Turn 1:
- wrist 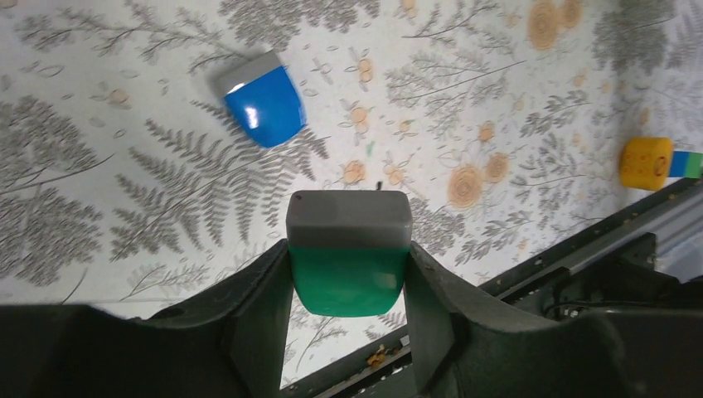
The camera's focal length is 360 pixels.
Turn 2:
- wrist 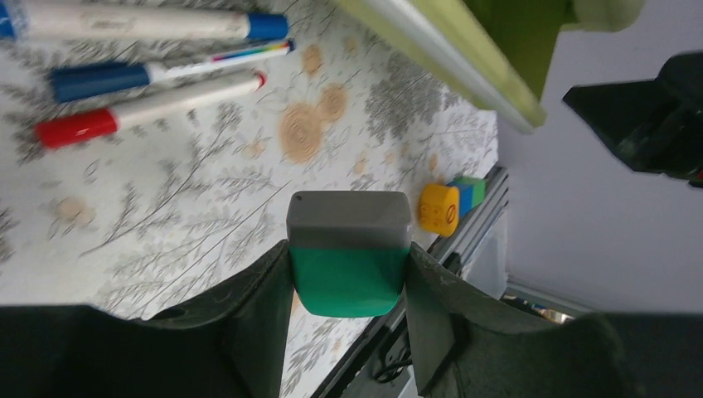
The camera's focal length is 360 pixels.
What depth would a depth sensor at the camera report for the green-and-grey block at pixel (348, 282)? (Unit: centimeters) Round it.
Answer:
I'd say 13 cm.
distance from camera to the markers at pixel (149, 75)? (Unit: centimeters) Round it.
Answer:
Its depth is about 18 cm.
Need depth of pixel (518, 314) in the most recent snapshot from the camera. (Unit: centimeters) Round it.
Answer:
7 cm, roughly.
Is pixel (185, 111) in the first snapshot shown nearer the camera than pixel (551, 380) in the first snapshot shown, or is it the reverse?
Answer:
It's pixel (551, 380) in the first snapshot shown.
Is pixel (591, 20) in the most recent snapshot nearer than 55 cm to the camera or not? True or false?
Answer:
true
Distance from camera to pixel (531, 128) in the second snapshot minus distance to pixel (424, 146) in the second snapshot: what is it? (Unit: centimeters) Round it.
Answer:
Something like -14 cm.
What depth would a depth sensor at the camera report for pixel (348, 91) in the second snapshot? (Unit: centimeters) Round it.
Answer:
I'd estimate 31 cm.
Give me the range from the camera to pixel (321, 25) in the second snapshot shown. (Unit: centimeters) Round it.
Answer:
27 cm, roughly.
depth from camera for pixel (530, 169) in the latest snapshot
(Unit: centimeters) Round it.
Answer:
I'd estimate 63 cm.
